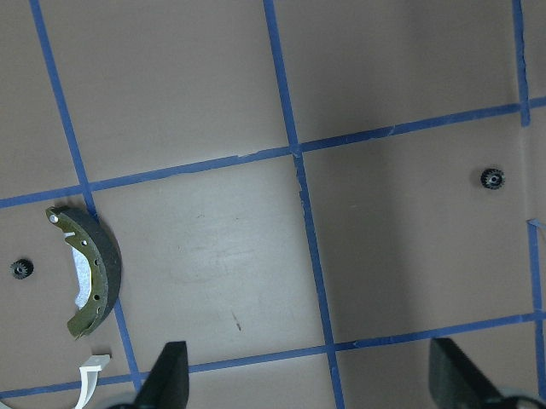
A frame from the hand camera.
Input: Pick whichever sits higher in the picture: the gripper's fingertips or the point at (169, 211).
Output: The point at (169, 211)
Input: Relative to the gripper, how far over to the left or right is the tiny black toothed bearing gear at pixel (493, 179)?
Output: Right by 21.9cm
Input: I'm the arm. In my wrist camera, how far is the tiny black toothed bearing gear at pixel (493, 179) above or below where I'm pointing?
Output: Up by 5.6cm
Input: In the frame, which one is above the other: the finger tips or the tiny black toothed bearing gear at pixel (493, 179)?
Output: The tiny black toothed bearing gear at pixel (493, 179)
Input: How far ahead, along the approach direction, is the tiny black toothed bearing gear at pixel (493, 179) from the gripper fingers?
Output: About 27.2cm
